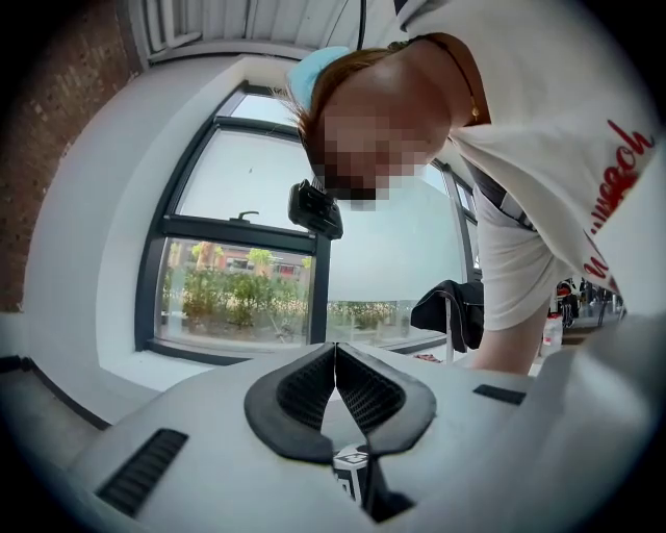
| farthest of point (398, 243) and point (257, 182) | point (398, 243) |
| distance camera to point (247, 160) (millimeters) | 833 |
| camera range to point (252, 161) (millimeters) | 845 |
| point (257, 182)–point (247, 160) distance (millimeters) | 202 |
